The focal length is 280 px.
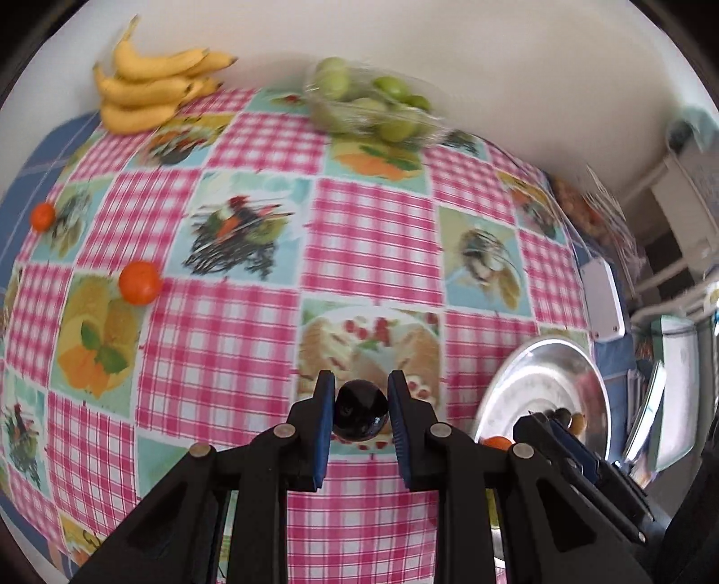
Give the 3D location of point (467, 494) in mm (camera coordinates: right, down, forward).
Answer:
(26, 44, 51)

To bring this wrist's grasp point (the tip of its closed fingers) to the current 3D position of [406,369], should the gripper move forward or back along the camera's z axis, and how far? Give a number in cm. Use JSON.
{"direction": "forward", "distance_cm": 7.9}

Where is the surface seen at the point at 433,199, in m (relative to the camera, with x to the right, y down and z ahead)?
(0.082, -0.120, 0.277)

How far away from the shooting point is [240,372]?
0.593 ft

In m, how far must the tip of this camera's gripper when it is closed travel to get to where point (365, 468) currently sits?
0.094

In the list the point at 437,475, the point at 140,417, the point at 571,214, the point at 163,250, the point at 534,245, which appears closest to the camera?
the point at 437,475

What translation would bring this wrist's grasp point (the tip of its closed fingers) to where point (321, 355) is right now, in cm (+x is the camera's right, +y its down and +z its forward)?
(-2.6, -0.1, 6.8)

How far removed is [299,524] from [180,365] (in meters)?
0.145

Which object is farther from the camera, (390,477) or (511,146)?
(511,146)

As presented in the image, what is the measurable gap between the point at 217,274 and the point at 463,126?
0.425 meters

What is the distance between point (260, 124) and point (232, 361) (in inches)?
11.09

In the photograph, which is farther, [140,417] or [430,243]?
[430,243]

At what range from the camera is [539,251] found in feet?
0.982

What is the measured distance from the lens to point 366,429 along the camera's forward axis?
0.373 feet

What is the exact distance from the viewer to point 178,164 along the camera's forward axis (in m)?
0.223

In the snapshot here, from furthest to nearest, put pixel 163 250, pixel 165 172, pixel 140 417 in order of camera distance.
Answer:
pixel 165 172
pixel 163 250
pixel 140 417

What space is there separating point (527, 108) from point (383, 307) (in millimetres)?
426

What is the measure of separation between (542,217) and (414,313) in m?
0.285

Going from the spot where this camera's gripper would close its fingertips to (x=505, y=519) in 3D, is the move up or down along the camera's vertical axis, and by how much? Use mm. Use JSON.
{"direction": "down", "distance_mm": 23}

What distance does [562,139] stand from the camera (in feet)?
1.074

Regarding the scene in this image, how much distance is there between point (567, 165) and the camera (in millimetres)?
371

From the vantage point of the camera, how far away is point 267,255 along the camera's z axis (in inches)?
8.46

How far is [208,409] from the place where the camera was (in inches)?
6.53

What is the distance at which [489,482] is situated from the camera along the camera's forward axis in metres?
0.063

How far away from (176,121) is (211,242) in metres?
0.238

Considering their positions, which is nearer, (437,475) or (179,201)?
(437,475)

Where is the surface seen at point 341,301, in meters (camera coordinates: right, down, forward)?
(-0.013, -0.006, 0.216)
